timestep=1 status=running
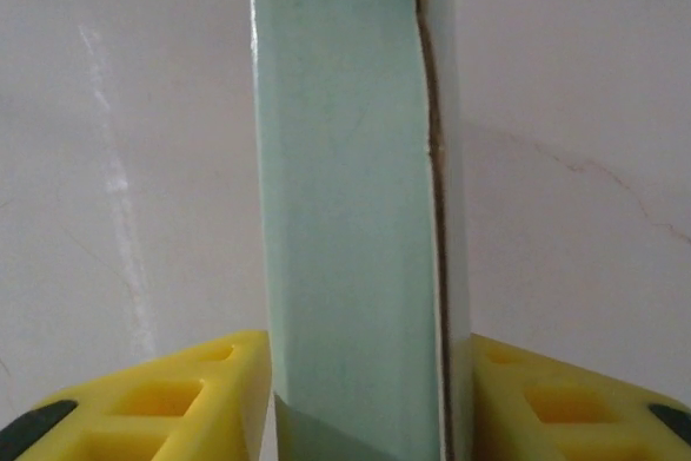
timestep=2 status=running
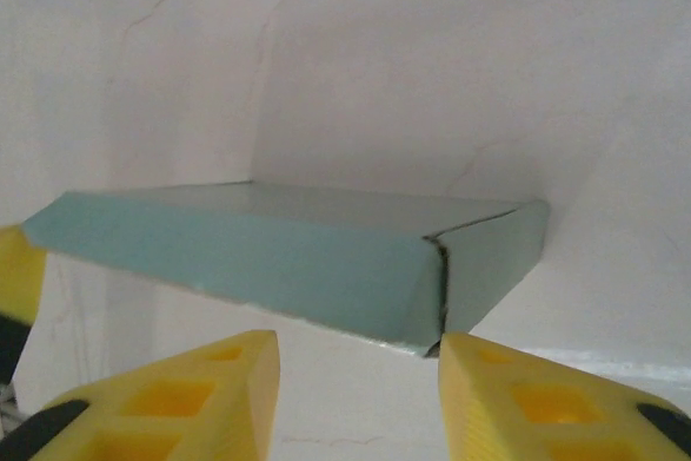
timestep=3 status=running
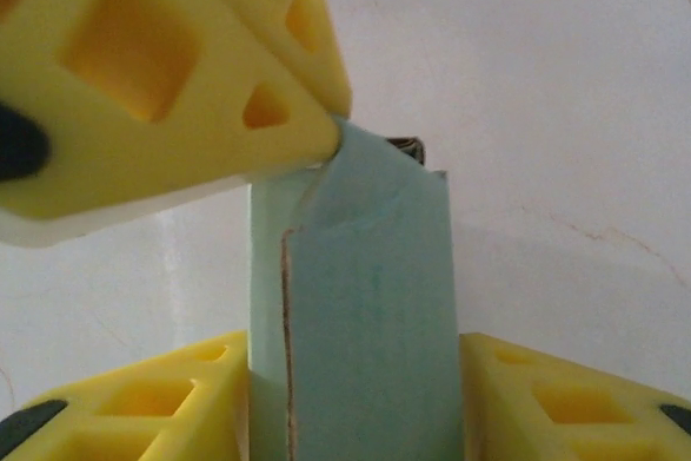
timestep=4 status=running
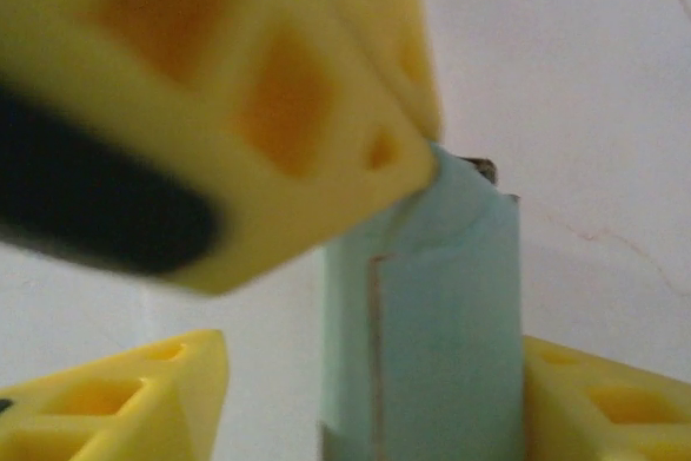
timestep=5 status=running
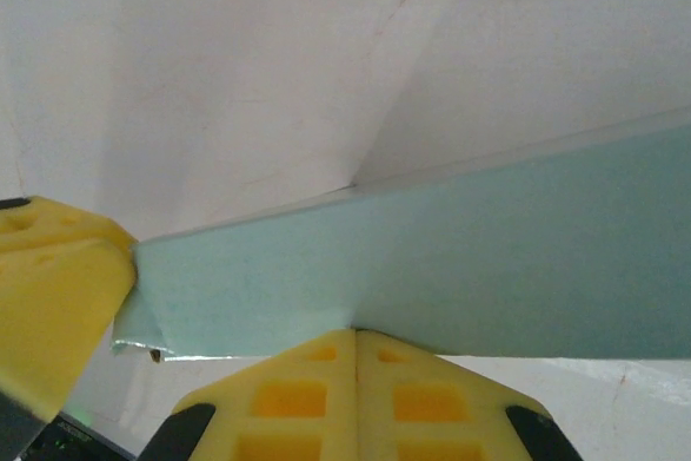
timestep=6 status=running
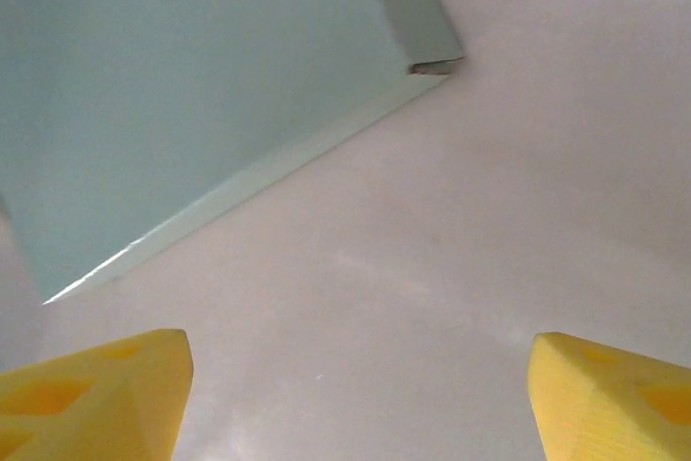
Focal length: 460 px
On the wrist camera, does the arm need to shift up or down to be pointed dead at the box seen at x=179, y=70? Up
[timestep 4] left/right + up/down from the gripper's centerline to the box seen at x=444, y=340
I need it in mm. 12 millimeters right; 24 millimeters up
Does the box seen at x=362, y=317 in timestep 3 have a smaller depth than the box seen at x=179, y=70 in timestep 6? Yes
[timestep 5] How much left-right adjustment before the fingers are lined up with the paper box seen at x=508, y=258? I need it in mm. 24 millimeters right
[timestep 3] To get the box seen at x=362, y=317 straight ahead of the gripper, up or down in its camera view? Up
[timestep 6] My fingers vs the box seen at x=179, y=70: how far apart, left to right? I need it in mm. 53 millimeters left
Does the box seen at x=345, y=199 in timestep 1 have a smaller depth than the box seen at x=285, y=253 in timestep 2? Yes
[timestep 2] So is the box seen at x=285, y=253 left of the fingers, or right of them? Left
